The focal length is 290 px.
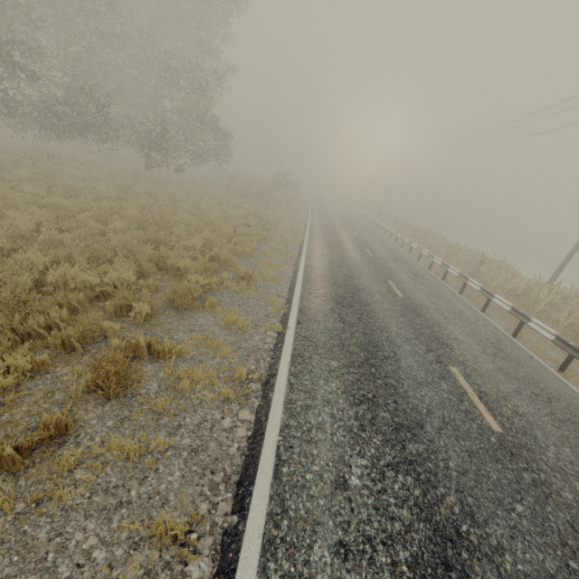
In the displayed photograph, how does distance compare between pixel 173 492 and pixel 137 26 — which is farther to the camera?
pixel 137 26

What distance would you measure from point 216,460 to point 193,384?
4.03 feet

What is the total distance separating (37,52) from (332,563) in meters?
21.3

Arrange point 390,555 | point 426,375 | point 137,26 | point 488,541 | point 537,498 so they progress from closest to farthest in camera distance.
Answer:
point 390,555, point 488,541, point 537,498, point 426,375, point 137,26

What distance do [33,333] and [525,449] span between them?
7884 mm

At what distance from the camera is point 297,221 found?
71.3ft

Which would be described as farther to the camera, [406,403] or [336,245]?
[336,245]

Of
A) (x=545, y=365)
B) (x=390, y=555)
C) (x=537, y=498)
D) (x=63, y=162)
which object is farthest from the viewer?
(x=63, y=162)

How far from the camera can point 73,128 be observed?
16922mm

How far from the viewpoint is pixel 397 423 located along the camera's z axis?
434 cm

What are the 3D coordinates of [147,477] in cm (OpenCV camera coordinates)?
(-150, 197, 304)

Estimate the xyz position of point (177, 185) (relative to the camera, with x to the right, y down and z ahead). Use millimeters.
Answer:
(-8346, -7738, 21625)

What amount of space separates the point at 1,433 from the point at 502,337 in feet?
38.0

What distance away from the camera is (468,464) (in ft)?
12.9

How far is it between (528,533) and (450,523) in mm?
961

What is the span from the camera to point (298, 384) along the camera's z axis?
4707 mm

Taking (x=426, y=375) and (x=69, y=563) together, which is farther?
(x=426, y=375)

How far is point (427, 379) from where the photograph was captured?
565 centimetres

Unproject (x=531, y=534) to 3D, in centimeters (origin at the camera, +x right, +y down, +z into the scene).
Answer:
(270, 273, 323)

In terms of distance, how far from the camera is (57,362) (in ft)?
13.6

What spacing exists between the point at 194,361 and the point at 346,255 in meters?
10.7

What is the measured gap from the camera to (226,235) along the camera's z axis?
11.5 m

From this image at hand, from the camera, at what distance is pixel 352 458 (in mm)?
3627
